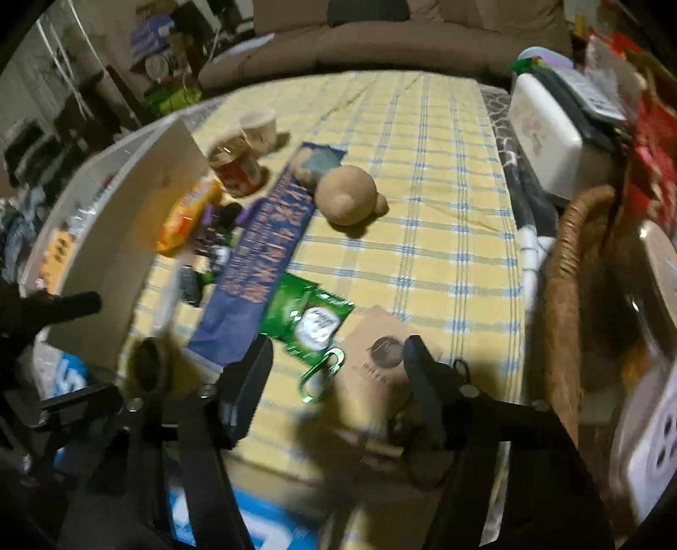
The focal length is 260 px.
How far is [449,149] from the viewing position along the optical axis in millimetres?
263

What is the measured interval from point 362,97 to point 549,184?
1.004 feet

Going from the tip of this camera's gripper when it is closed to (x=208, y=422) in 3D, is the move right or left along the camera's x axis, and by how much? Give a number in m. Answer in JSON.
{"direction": "left", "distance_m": 0.038}

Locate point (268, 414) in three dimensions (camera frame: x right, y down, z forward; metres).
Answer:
(-0.051, 0.105, 0.170)

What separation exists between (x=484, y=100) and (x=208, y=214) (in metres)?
0.45

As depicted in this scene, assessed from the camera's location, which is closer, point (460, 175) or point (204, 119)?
point (460, 175)

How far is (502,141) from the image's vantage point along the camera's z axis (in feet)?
0.83

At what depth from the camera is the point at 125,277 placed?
222 mm

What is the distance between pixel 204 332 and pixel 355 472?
0.17 m

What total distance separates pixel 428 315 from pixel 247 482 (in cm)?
19.2

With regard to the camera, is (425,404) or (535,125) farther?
(535,125)

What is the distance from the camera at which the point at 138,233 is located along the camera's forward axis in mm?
235

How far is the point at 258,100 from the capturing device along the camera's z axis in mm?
424

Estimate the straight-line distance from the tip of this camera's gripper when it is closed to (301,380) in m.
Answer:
0.07

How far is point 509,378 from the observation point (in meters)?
0.14

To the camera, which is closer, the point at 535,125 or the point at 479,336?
the point at 479,336

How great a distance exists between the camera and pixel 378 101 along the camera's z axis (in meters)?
0.34

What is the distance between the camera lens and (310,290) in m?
0.21

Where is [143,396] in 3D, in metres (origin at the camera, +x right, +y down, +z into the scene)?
(-0.193, 0.123, 0.186)

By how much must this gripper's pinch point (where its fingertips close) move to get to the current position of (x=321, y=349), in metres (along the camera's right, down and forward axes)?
(-0.012, 0.019, 0.056)

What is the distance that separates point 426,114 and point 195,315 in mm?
379

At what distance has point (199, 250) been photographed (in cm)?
24.7

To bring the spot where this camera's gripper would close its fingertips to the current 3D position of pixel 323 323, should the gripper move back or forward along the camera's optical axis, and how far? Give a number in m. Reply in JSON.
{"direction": "forward", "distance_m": 0.063}

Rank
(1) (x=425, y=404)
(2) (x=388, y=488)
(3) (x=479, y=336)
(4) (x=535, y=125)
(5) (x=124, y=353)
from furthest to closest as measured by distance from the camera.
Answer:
(5) (x=124, y=353)
(4) (x=535, y=125)
(3) (x=479, y=336)
(2) (x=388, y=488)
(1) (x=425, y=404)

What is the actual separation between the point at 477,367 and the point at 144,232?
353 mm

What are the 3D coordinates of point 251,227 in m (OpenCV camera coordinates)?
(-0.081, -0.043, 0.239)

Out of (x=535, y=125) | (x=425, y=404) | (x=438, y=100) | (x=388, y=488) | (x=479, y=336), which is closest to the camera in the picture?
(x=425, y=404)
